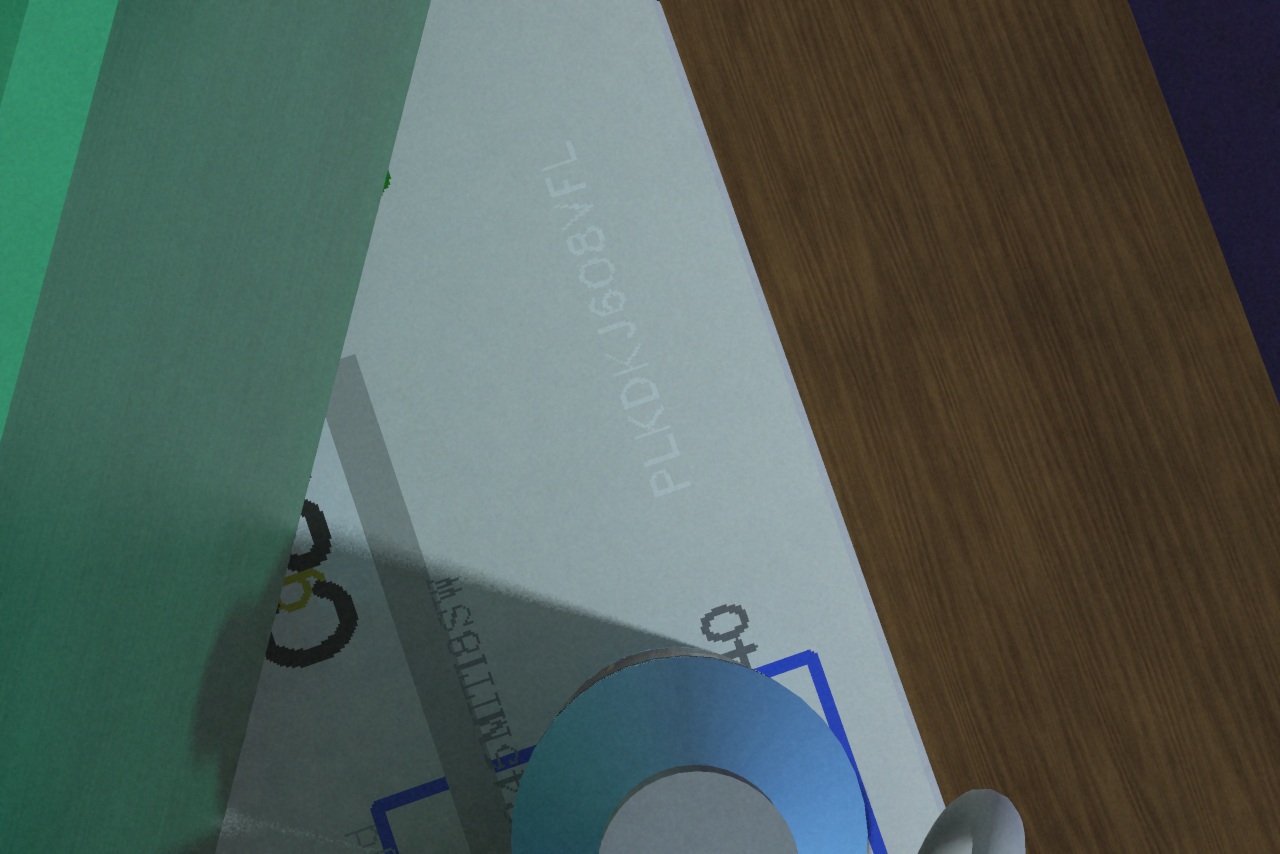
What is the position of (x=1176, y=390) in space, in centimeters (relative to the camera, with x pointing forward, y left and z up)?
(114.4, -30.1, 2.0)

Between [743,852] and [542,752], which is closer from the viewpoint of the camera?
[743,852]

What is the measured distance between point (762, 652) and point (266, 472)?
0.12 m

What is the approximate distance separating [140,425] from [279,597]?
160mm

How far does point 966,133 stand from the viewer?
1157 mm

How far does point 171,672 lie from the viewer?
36.9 centimetres

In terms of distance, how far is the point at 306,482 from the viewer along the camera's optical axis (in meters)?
0.46

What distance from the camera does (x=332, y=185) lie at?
41.1 centimetres

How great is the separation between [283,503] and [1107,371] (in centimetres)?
78.4

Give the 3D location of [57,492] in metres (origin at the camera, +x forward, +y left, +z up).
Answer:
(0.274, 0.078, -0.009)

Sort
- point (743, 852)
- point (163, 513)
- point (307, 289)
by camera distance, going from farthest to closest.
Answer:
point (307, 289) → point (163, 513) → point (743, 852)

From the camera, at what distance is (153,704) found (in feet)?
1.18

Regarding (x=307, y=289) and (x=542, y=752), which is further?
(x=307, y=289)

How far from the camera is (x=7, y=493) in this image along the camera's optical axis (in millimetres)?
253

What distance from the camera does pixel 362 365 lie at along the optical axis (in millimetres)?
468

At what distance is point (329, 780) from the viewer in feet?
1.51

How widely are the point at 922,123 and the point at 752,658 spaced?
74.3 centimetres

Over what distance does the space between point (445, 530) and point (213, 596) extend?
0.08 metres

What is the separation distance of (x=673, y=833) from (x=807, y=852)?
3.5cm

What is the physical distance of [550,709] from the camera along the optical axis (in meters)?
0.46

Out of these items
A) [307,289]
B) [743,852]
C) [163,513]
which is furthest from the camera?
[307,289]

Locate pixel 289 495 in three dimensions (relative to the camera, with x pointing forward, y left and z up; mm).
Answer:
(445, 77, -15)
